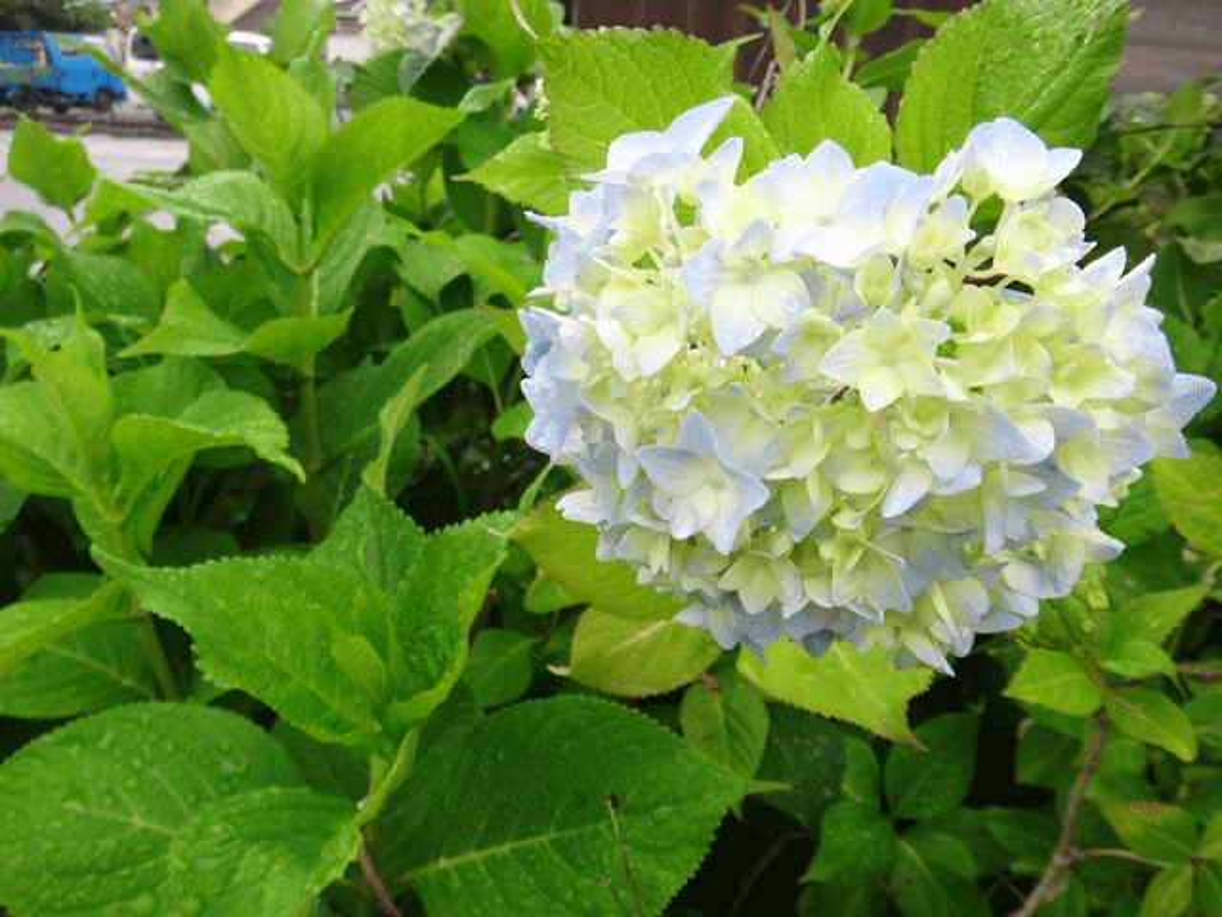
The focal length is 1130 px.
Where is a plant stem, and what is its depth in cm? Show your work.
Location: (312, 423)
Edge pixels: (304, 274), (316, 543)
Span in the image = √((316 - 304)² + (543 - 274)²) = 269 px
Physical span ≈ 12.2 cm
Depth = focal length · physical span / span in the image = 1130 · 12.2 / 269 = 51.2 cm
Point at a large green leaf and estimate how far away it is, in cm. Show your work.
Location: (335, 619)
Edge pixels: (144, 604), (472, 616)
Span in the image = √((472 - 144)² + (616 - 604)²) = 328 px
Physical span ≈ 10.2 cm
Depth = focal length · physical span / span in the image = 1130 · 10.2 / 328 = 35.1 cm
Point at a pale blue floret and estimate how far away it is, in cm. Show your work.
Location: (701, 484)
Edge pixels: (674, 440), (736, 539)
Span in the image = √((736 - 674)² + (539 - 440)²) = 117 px
Physical span ≈ 2.6 cm
Depth = focal length · physical span / span in the image = 1130 · 2.6 / 117 = 25.1 cm
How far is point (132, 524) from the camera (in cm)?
42.1
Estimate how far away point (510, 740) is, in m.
0.375
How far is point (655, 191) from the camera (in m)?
0.267
